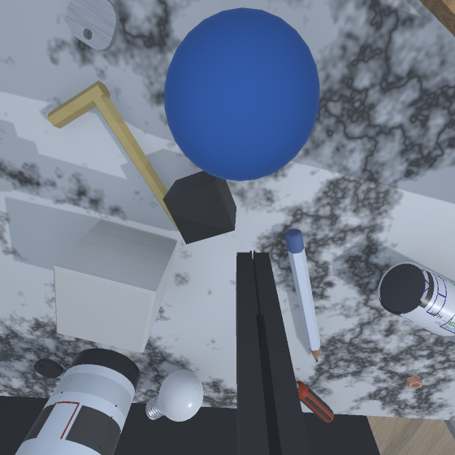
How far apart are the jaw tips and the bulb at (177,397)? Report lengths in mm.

145 mm in a straight line.

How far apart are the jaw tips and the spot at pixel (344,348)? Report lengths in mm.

136 mm in a straight line.

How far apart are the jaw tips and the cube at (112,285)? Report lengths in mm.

68 mm in a straight line.

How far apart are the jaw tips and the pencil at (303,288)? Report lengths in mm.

57 mm in a straight line.

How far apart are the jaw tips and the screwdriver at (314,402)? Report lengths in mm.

177 mm in a straight line.

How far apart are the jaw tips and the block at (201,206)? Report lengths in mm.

40 mm in a straight line.

